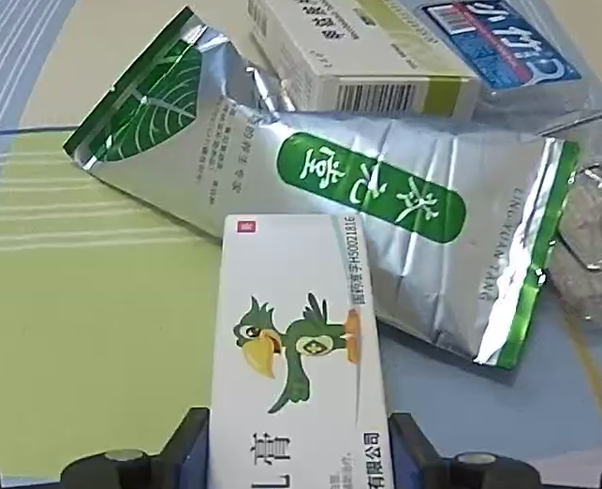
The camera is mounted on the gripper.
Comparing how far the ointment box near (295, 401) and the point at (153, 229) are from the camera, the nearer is the ointment box near (295, 401).
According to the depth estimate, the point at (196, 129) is 244 millimeters from the camera.
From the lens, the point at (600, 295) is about 216 millimeters away.
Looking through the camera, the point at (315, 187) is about 223 millimeters away.
